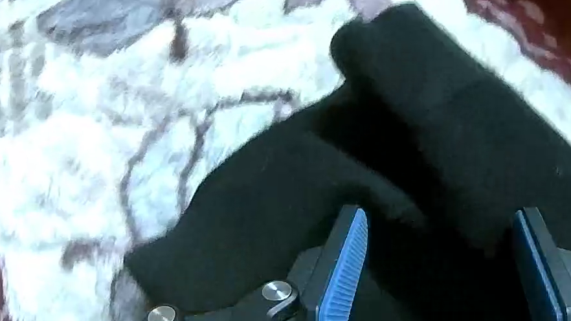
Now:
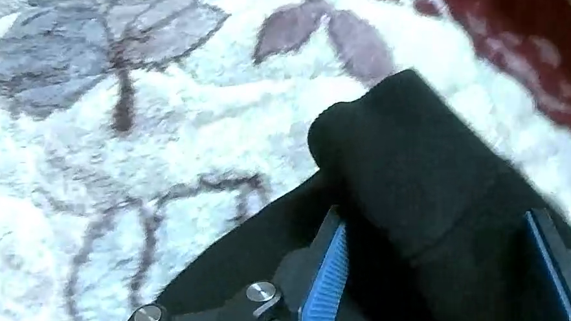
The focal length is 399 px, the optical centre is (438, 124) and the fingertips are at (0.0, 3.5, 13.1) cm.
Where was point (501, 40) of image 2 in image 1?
[489, 0]
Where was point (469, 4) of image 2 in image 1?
out of view
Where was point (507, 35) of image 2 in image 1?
out of view
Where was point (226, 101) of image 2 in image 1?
[263, 38]
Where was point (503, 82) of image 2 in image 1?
[492, 29]
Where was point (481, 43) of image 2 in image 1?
[472, 2]
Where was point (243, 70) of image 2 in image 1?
[276, 17]
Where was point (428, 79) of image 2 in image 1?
[429, 14]
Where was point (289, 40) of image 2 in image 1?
out of view
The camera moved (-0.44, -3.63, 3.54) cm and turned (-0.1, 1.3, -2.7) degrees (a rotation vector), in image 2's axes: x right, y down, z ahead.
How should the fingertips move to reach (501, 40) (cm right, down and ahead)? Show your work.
Match in image 1: (489, 0)
Lens distortion: too large to triangulate
Depth ≈ 24.4 cm
Right of the camera ≈ 4.0 cm
Down from the camera ≈ -5.2 cm
From the fingertips = (right, down, depth) − fingertips = (4.0, -5.2, 24.4) − (0.0, 3.5, 13.1) = (4.0, -8.7, 11.3) cm
Between the fingers? no
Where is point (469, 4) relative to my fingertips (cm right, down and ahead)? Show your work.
Match in image 1: out of view, so can't triangulate
Depth ≈ 25.1 cm
Right of the camera ≈ 2.1 cm
Down from the camera ≈ -7.8 cm
From the fingertips = (right, down, depth) − fingertips = (2.1, -7.8, 25.1) − (0.0, 3.5, 13.1) = (2.1, -11.3, 12.0) cm
Between the fingers? no
